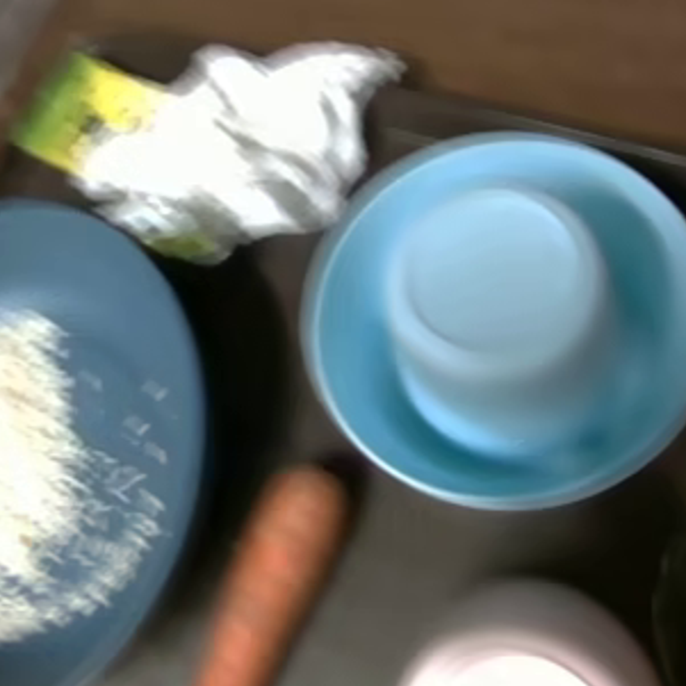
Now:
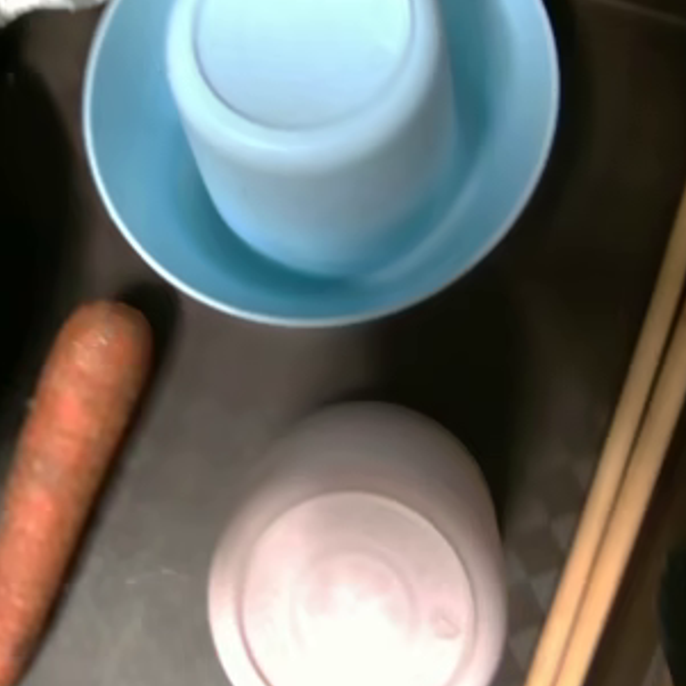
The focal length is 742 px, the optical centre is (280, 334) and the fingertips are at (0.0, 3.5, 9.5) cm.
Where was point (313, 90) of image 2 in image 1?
[500, 320]
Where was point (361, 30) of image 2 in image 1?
[538, 276]
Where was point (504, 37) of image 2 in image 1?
[666, 267]
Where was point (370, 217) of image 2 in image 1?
[549, 416]
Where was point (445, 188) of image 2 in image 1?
[620, 382]
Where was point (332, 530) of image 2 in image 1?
out of view
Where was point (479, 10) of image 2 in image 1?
[645, 245]
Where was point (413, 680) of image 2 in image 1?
out of view
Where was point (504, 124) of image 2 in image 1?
[670, 335]
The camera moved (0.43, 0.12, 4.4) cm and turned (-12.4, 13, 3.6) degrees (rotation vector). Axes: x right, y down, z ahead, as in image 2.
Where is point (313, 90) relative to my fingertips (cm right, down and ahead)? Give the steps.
Match in image 1: (500, 320)
Lens distortion: small
Corrected for the turn = (500, 320) rotated by (12.4, -13, -3.6) degrees = (322, 151)
Parallax in y = 151 - 90 = 61 px
Pixels from centre = 151 - 334 = -183 px
Depth = (focal length * move down - pixels from centre * move ahead) / parallax = (742 * 0.12 - (-183) * 4.4) / 61 = (89.04 - (-805.2)) / 61 = 894.24 / 61 = 14.7 cm
Right of the camera = (x - centre x) * depth / focal length = (313 - 280) * 14.7 / 742 = 0.7 cm
Down from the camera = (y - centre y) * depth / focal length = (90 - 334) * 14.7 / 742 = -4.8 cm
Offset = (right, down, depth) - fingertips = (0.7, -4.8, 14.7) - (0.0, 3.5, 9.5) = (0.7, -8.3, 5.2) cm
Would the fingertips close on that exact spot? no
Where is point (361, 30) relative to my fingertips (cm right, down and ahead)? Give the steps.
Match in image 1: (538, 276)
Lens distortion: small
Corrected for the turn = (538, 276) rotated by (12.4, -13, -3.6) degrees = (358, 105)
Parallax in y = 105 - 30 = 75 px
Pixels from centre = 105 - 334 = -229 px
Depth = (focal length * move down - pixels from centre * move ahead) / parallax = (742 * 0.12 - (-229) * 4.4) / 75 = (89.04 - (-1007.6)) / 75 = 1096.64 / 75 = 14.6 cm
Right of the camera = (x - centre x) * depth / focal length = (361 - 280) * 14.6 / 742 = 1.6 cm
Down from the camera = (y - centre y) * depth / focal length = (30 - 334) * 14.6 / 742 = -6.0 cm
Offset = (right, down, depth) - fingertips = (1.6, -6.0, 14.6) - (0.0, 3.5, 9.5) = (1.6, -9.5, 5.1) cm
Would the fingertips close on that exact spot? no
